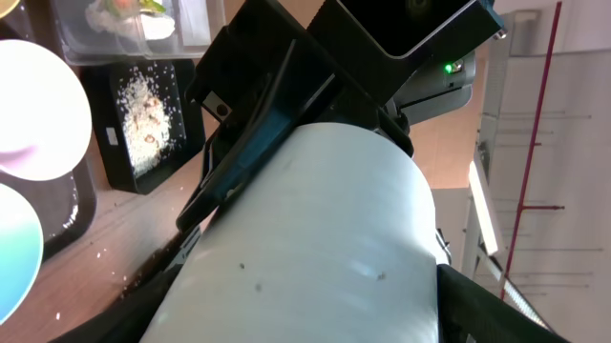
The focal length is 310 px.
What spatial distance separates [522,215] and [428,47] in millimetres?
3455

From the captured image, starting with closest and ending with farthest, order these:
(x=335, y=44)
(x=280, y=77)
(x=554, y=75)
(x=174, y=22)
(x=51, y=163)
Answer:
(x=280, y=77) < (x=335, y=44) < (x=51, y=163) < (x=174, y=22) < (x=554, y=75)

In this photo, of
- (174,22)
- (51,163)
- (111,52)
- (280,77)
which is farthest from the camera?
(174,22)

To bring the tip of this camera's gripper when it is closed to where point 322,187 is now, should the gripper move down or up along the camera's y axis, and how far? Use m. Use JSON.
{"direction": "up", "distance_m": 0.030}

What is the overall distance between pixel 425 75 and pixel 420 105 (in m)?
0.025

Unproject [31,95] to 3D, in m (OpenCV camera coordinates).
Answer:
(-0.275, -0.076, 0.305)

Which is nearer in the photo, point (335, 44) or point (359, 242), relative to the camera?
point (359, 242)

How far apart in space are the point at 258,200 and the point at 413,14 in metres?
0.093

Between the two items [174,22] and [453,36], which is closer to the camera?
[453,36]

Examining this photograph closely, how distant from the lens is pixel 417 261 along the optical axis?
7.9 centimetres

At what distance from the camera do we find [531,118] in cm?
269.0

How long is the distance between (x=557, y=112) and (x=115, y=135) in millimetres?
3296

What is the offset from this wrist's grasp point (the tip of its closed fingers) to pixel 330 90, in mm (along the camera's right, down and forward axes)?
(10, -66, 26)

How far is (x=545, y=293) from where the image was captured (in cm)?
309.3

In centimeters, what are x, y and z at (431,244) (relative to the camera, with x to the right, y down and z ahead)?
(3.6, 2.1, 9.1)

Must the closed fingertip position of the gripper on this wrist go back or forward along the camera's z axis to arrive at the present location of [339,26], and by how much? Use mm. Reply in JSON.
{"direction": "forward", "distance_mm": 29}

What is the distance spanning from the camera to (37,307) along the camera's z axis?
31.7 centimetres

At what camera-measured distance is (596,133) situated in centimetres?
263.5

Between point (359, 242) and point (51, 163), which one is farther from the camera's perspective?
point (51, 163)

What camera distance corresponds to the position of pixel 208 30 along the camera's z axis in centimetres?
61.0

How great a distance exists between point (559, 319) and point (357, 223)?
14.021ft

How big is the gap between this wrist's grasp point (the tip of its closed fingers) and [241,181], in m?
0.037

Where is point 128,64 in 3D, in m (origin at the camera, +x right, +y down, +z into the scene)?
(-0.273, -0.164, 0.466)

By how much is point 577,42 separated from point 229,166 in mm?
3393

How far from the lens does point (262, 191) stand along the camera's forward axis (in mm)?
85

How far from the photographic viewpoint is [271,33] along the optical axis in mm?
120

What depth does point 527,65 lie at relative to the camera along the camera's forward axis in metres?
2.585
